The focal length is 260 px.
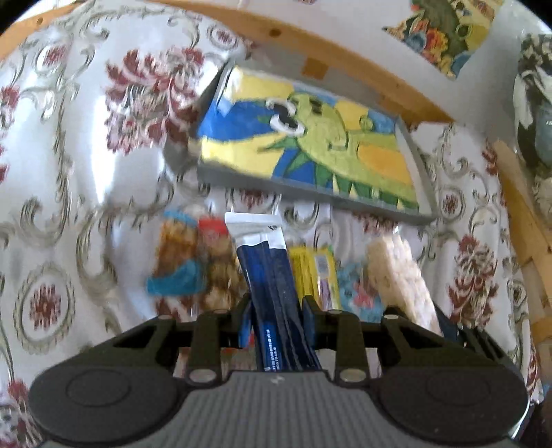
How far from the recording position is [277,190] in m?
0.284

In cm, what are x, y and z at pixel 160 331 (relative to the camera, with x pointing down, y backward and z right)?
(3.3, -8.0, -4.2)

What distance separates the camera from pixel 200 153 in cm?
24.6

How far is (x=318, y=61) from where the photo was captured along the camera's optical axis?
0.422 m

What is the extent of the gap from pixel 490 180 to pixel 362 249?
1.051 feet

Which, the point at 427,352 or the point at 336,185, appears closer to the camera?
the point at 427,352

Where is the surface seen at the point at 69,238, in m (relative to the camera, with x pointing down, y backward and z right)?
(0.000, -0.182, -0.197)

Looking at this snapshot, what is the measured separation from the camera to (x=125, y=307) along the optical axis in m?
0.177

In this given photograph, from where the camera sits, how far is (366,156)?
38.5 centimetres

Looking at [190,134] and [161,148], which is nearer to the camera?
[161,148]

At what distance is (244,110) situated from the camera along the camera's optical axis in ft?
1.117

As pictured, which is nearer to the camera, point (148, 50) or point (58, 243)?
point (58, 243)

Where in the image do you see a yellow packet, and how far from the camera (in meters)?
(316, 272), 0.264 meters

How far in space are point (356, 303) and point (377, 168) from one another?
221 mm

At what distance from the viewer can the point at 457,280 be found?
314mm

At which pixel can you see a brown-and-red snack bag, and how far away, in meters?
(220,260), 0.242 meters

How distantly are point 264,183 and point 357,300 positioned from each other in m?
0.174

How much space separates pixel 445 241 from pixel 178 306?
0.395 m

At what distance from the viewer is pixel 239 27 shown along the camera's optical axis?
14.24 inches

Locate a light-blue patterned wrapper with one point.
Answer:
(357, 288)
